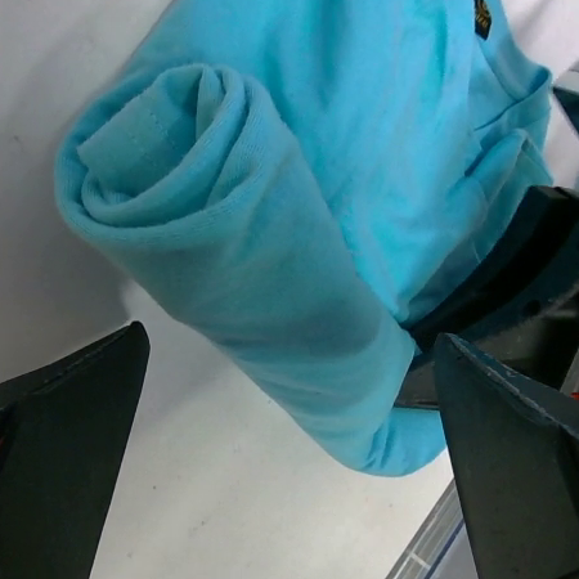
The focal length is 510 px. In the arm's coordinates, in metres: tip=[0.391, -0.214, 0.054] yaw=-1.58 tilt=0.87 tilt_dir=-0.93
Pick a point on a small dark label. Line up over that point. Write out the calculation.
Small dark label: pixel (481, 9)
Going straight down, the gripper lands at: (289, 342)
Error right in the image ≈ 0.143 m
Error up in the image ≈ 0.100 m
Image right, in the arm's axes = (cos(yaw), sin(yaw)) = (cos(-1.58), sin(-1.58)) = (-0.009, -1.000)
Image up, in the arm's axes = (-sin(yaw), cos(yaw)) = (1.000, -0.009)
Move = error right * image right + error up * image up = 0.143 * (-0.009, -1.000) + 0.100 * (1.000, -0.009) = (0.099, -0.144) m
Goal = tip + move = (0.391, -0.214) + (0.099, -0.144) = (0.490, -0.358) m
Length of the move = sqrt(0.099^2 + (-0.144)^2) = 0.175 m
Lined up to begin with (within 0.02 m)? 0.175 >= 0.02, so no
